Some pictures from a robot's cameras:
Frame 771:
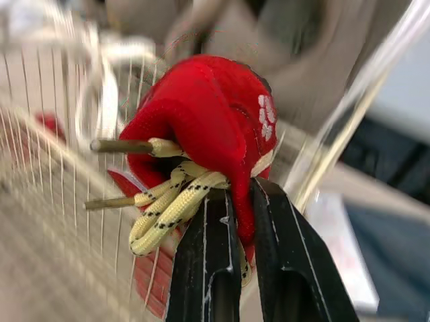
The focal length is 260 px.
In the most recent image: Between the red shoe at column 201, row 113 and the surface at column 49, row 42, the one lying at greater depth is the surface at column 49, row 42.
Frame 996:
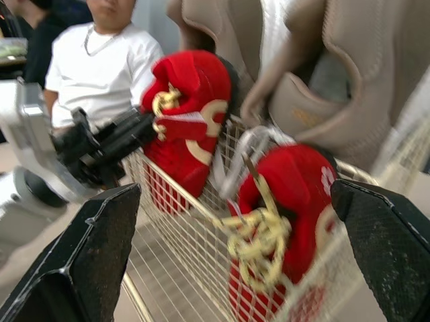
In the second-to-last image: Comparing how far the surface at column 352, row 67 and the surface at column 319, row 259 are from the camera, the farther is the surface at column 352, row 67.
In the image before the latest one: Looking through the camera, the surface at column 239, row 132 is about 87 mm away.
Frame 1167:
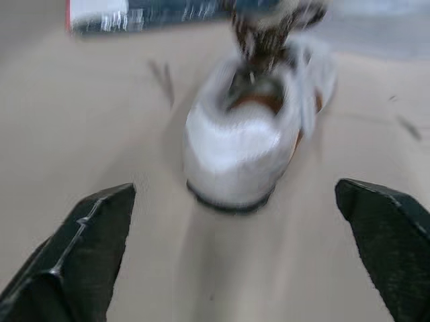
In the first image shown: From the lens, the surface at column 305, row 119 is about 137 mm away.
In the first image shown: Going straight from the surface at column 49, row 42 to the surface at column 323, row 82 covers 181 mm.
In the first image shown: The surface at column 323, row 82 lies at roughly 124 mm from the camera.
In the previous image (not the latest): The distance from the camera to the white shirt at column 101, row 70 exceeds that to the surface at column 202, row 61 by 706 mm.
